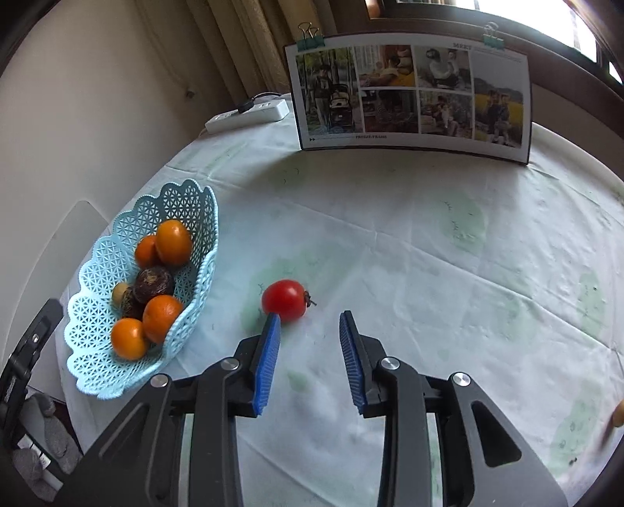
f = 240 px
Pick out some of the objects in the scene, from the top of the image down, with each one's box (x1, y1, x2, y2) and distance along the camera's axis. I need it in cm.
white power strip: [205, 99, 289, 134], 36.6 cm
orange fruit: [156, 220, 193, 266], 19.0 cm
orange fruit: [135, 235, 161, 269], 19.8 cm
brown round object: [133, 266, 175, 304], 17.3 cm
red tomato: [261, 280, 316, 322], 14.4 cm
brown round object: [111, 282, 129, 308], 18.7 cm
brown round object: [120, 287, 145, 320], 17.0 cm
orange fruit: [142, 295, 183, 344], 14.6 cm
orange fruit: [111, 318, 149, 361], 14.3 cm

